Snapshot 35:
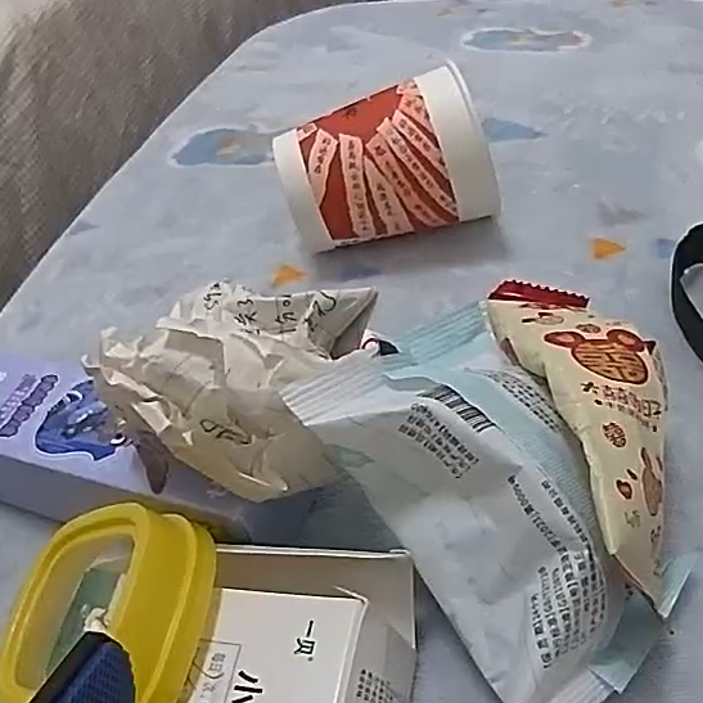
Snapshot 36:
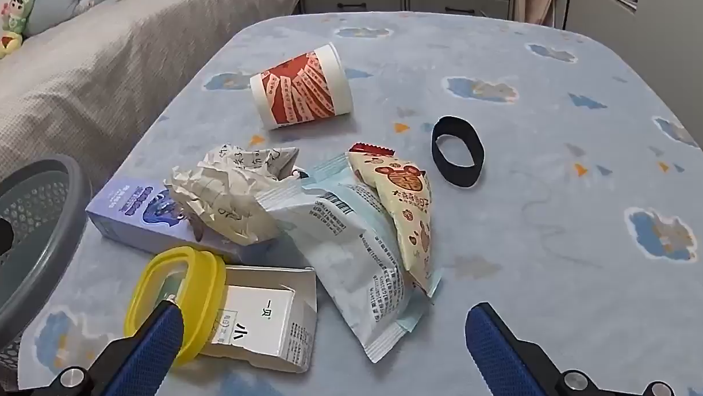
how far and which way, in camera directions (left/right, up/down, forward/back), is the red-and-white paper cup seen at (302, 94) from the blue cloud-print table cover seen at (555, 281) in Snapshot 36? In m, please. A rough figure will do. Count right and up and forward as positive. (-0.17, +0.14, +0.10)
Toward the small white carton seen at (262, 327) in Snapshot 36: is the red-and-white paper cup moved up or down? down
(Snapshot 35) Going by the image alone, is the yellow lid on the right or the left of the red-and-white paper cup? left
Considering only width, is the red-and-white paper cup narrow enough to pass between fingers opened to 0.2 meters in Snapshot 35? Yes
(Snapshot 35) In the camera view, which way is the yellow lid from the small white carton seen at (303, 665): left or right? left
